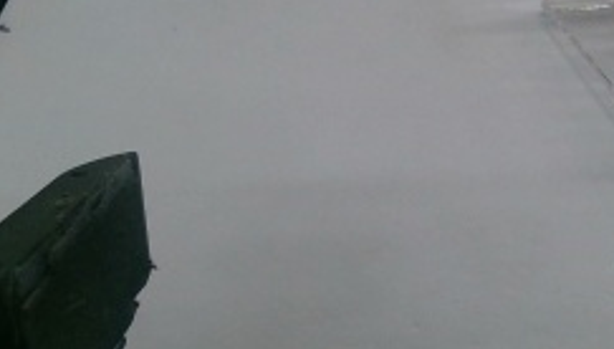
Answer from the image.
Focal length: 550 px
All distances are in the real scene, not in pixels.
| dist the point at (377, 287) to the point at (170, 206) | 2.8 inches. |
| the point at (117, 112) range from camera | 8.3 inches. |
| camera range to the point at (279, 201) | 7.2 inches. |
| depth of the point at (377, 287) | 6.3 inches. |
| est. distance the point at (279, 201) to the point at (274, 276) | 1.1 inches. |
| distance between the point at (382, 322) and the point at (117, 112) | 5.0 inches. |
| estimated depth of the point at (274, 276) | 6.4 inches. |
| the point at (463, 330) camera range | 6.0 inches. |
